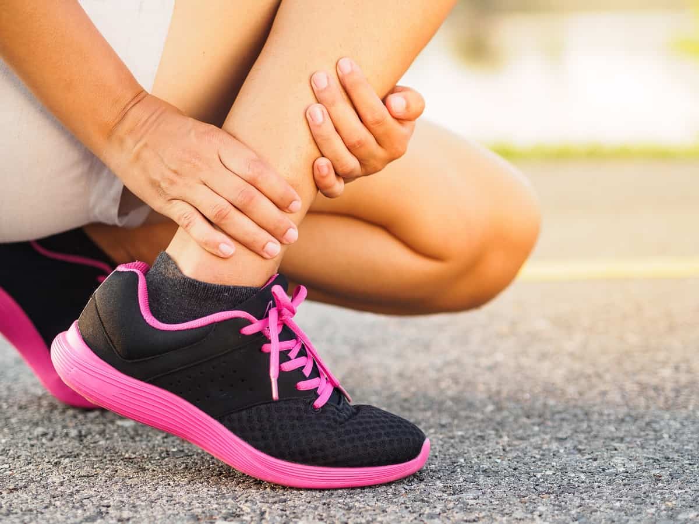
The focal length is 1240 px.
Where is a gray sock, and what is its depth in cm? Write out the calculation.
Pixel: (187, 293)
Edges: (148, 287), (251, 296)
Size in pixels = √((251 - 148)² + (296 - 287)²) = 103 px
True size ≈ 7.0 cm
Distance from the camera = focal length · true size / size in pixels = 1240 · 7.0 / 103 = 84.3 cm
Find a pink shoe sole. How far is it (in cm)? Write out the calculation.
Pixel: (202, 423)
Edges: (53, 364), (412, 474)
Size in pixels = √((412 - 53)² + (474 - 364)²) = 375 px
True size ≈ 25.0 cm
Distance from the camera = focal length · true size / size in pixels = 1240 · 25.0 / 375 = 82.7 cm
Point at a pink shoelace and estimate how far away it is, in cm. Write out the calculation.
Pixel: (292, 346)
Edges: (272, 286), (322, 405)
Size in pixels = √((322 - 272)² + (405 - 286)²) = 129 px
True size ≈ 8.8 cm
Distance from the camera = focal length · true size / size in pixels = 1240 · 8.8 / 129 = 84.6 cm
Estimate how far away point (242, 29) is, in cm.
90.2
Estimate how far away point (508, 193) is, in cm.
110.7
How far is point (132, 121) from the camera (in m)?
0.844
